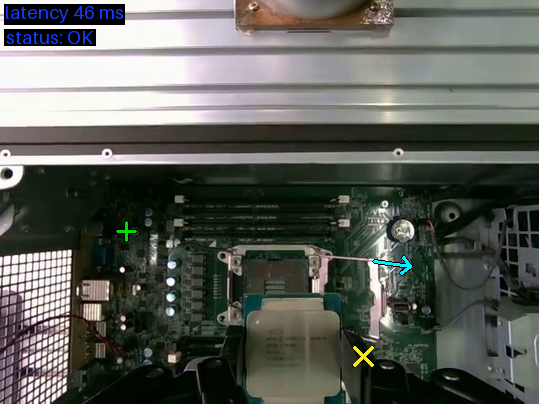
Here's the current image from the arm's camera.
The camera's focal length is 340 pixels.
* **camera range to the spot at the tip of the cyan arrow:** 0.299 meters.
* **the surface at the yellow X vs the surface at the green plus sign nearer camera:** The surface at the yellow X.
